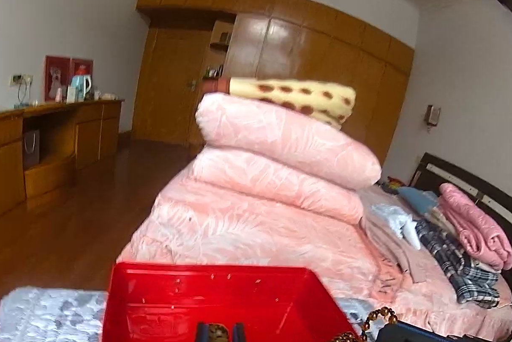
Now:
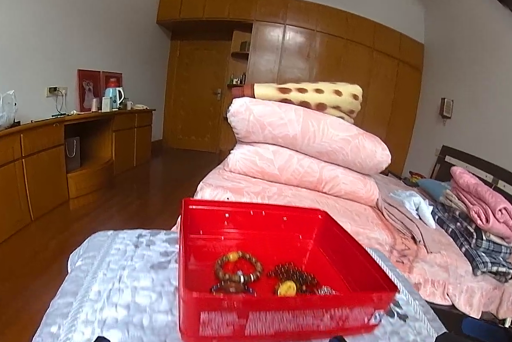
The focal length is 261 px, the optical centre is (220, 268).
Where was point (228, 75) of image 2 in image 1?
[205, 67]
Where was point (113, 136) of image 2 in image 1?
[77, 129]
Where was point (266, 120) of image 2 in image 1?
[241, 123]
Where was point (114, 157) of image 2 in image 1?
[77, 151]
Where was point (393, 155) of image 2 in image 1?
hidden
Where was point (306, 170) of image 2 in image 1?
[284, 182]
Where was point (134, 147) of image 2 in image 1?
[99, 140]
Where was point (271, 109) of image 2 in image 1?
[248, 109]
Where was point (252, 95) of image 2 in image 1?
[227, 91]
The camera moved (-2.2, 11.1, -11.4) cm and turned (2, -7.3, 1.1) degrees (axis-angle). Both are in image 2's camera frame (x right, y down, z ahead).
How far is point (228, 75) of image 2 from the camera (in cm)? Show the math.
In image 1: (205, 67)
Lens distortion: too large to triangulate
Estimated depth ≈ 288.8 cm
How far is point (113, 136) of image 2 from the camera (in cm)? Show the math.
In image 1: (77, 129)
Lens distortion: too large to triangulate
Estimated depth ≈ 189.1 cm
